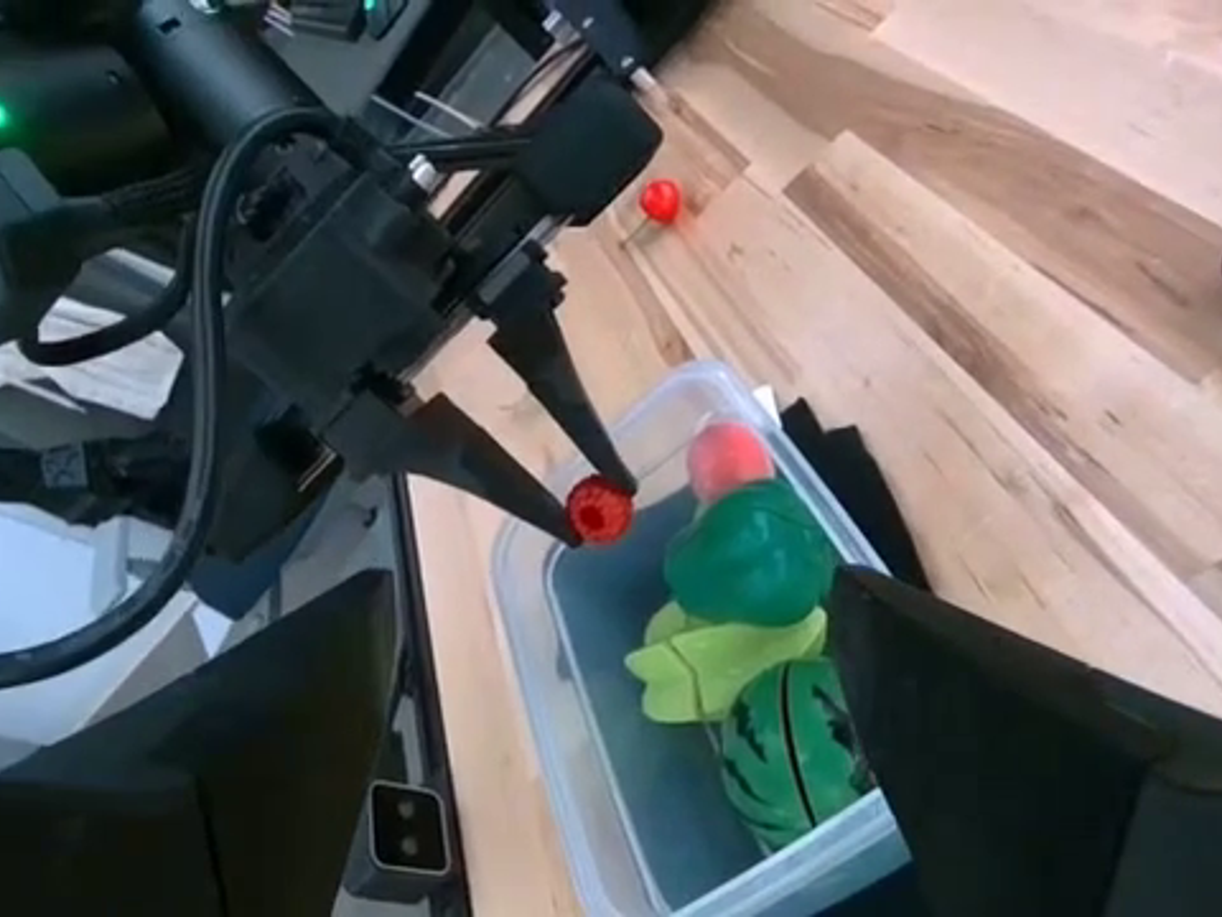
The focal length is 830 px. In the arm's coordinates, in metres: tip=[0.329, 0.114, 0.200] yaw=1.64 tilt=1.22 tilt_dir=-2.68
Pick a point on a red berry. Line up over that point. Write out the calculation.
Red berry: pixel (599, 508)
Spot straight below the gripper: (1138, 870)
Error right in the picture ~ -0.085 m
Error up in the picture ~ 0.106 m
Picture right, in the arm's axes = (cos(yaw), sin(yaw)) = (cos(1.64), sin(1.64)) = (-0.069, 0.998)
Picture up, in the arm's axes = (-sin(yaw), cos(yaw)) = (-0.998, -0.069)
Move = error right * picture right + error up * picture up = -0.085 * (-0.069, 0.998) + 0.106 * (-0.998, -0.069) = (-0.100, -0.092) m
Goal = tip + move = (0.329, 0.114) + (-0.100, -0.092) = (0.229, 0.022) m
Distance to move = sqrt((-0.100)**2 + (-0.092)**2) = 0.136 m
Lined up before the move (within 0.02 m)? 0.136 >= 0.02, so no
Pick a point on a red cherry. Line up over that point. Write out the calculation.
Red cherry: pixel (663, 194)
Spot straight below the gripper: (1138, 870)
Error right in the picture ~ -0.089 m
Error up in the picture ~ 0.376 m
Picture right, in the arm's axes = (cos(yaw), sin(yaw)) = (cos(1.64), sin(1.64)) = (-0.069, 0.998)
Picture up, in the arm's axes = (-sin(yaw), cos(yaw)) = (-0.998, -0.069)
Move = error right * picture right + error up * picture up = -0.089 * (-0.069, 0.998) + 0.376 * (-0.998, -0.069) = (-0.369, -0.115) m
Goal = tip + move = (0.329, 0.114) + (-0.369, -0.115) = (-0.040, -0.001) m
Distance to move = sqrt((-0.369)**2 + (-0.115)**2) = 0.387 m
Lined up before the move (within 0.02 m)? 0.387 >= 0.02, so no
